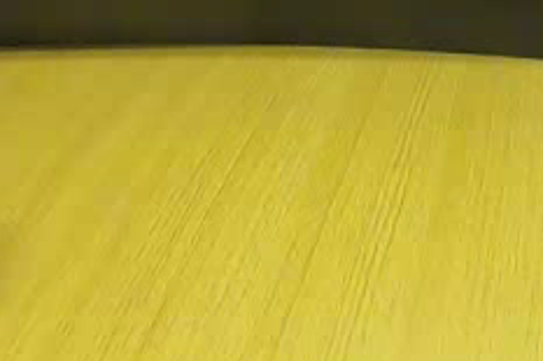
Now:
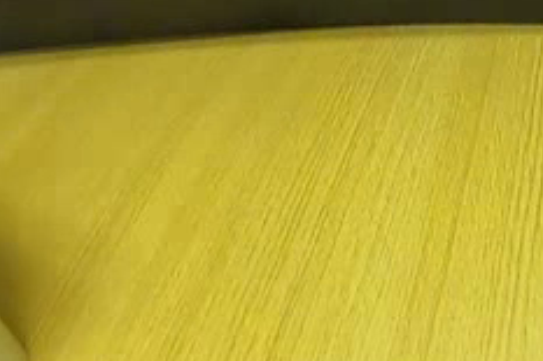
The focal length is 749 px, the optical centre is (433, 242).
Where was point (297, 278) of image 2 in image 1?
[175, 274]
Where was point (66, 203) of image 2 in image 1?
out of view
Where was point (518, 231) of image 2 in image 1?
[372, 243]
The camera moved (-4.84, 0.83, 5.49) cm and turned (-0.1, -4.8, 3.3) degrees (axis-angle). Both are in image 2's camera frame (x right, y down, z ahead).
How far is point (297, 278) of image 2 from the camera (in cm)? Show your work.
Same point in image 1: (175, 274)
Lens distortion: too large to triangulate
Estimated depth ~ 42.5 cm
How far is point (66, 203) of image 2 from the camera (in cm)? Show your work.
Same point in image 1: out of view, so can't triangulate
Estimated depth ~ 49.4 cm
